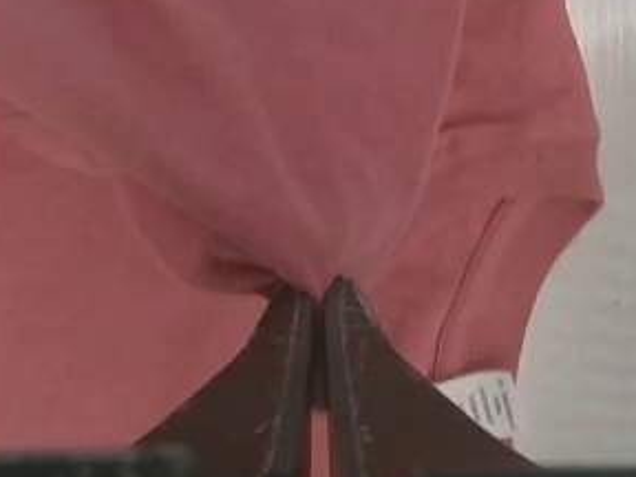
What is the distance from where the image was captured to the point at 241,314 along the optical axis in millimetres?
281

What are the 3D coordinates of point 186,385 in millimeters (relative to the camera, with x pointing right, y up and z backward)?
(-43, -48, -290)

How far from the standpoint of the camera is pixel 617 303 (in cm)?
29.6

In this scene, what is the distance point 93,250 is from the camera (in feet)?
0.915

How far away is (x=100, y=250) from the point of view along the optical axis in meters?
0.279

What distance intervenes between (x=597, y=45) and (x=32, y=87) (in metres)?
0.172

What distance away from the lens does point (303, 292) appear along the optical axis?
136 millimetres

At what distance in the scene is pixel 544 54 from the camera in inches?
10.03

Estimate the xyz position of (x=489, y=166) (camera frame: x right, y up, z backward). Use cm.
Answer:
(5.3, 2.3, -26.2)

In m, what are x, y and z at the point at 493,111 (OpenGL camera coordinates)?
(0.053, 0.039, -0.256)

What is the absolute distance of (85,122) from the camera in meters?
0.201

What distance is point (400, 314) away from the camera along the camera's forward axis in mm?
276

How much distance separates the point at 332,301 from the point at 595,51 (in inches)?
6.99

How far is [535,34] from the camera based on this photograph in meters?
0.253

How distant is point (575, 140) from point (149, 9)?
13.3 cm

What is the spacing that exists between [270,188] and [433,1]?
81 millimetres

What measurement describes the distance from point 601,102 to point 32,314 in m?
0.197

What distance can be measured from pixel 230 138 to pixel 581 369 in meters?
0.171
